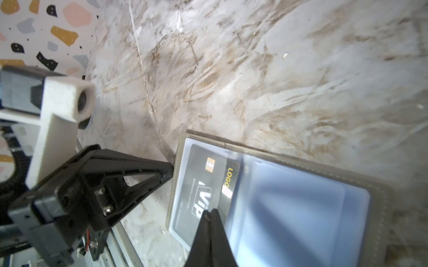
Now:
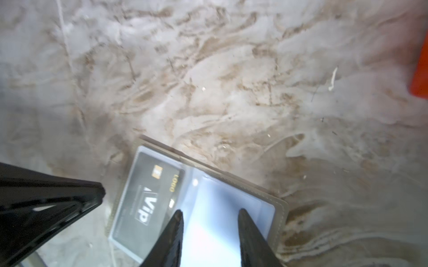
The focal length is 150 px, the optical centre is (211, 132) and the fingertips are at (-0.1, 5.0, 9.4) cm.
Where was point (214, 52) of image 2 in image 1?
[299, 3]
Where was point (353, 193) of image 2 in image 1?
out of view
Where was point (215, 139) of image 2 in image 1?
[307, 120]
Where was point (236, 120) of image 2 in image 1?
[345, 90]
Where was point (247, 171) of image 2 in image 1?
[372, 165]
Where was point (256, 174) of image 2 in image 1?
[392, 172]
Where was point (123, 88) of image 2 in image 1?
[186, 75]
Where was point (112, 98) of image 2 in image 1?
[176, 87]
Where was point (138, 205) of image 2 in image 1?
[194, 199]
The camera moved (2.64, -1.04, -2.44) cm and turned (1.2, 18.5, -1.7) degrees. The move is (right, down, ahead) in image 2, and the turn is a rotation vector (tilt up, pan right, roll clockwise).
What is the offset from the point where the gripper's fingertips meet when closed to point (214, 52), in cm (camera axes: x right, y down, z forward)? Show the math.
In image 1: (299, 3)
Lens distortion: small
Without the rotation = (299, 3) rotated by (-1.2, -18.5, 1.7) degrees = (245, 25)
Parallax in x = 245 − 214 = 31 px
Pixels from centre = 245 − 211 = 34 px
Depth = (focal length × move right − pixels from centre × move ahead) / parallax = (150 × 2.64 − 34 × (-2.44)) / 31 = (396 − (-82.96)) / 31 = 478.96 / 31 = 15.5 cm
Right of the camera ≈ 0.3 cm
Down from the camera ≈ -7.7 cm
From the fingertips = (right, down, depth) − fingertips = (0.3, -7.7, 15.5) − (-0.1, 5.0, 9.4) = (0.4, -12.7, 6.1) cm
Is that point where the fingertips would close? no
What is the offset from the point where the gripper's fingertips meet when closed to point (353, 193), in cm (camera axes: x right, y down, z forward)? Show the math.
In image 1: out of view, so can't triangulate
Estimated depth ≈ 10.8 cm
Right of the camera ≈ 10.3 cm
Down from the camera ≈ 4.1 cm
From the fingertips = (right, down, depth) − fingertips = (10.3, 4.1, 10.8) − (-0.1, 5.0, 9.4) = (10.4, -0.9, 1.4) cm
Is that point where the fingertips would close? no
